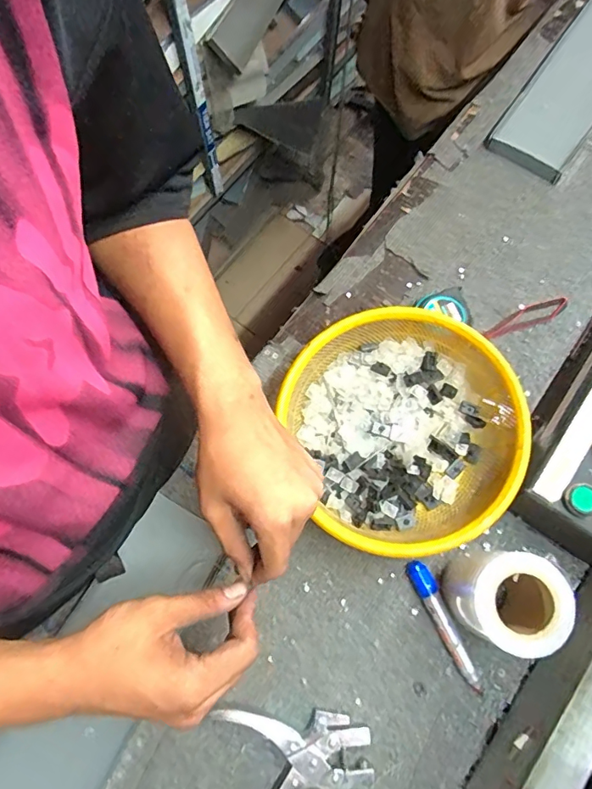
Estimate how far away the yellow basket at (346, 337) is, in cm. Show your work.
Edge pixels: (277, 419), (530, 419)
True size parallel to the image plane ≈ 25.6 cm
Size in pixels = 530 - 277 = 253 px
Focal length ≈ 490 px
Distance from the camera = focal length * true size / size in pixels = 490 * 25.6 / 253 = 49.6 cm
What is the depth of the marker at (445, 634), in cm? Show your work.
Edge pixels: (411, 562), (481, 691)
True size parallel to the image plane ≈ 14.5 cm
Size in pixels = sqrt((481 - 411)^2 + (691 - 562)^2) = 147 px
Distance from the camera = focal length * true size / size in pixels = 490 * 14.5 / 147 = 48.3 cm
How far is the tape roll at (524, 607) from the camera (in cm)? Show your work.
Edge pixels: (444, 597), (575, 598)
True size parallel to the image plane ≈ 12.0 cm
Size in pixels = sqrt((575 - 444)^2 + (598 - 597)^2) = 131 px
Distance from the camera = focal length * true size / size in pixels = 490 * 12.0 / 131 = 44.9 cm
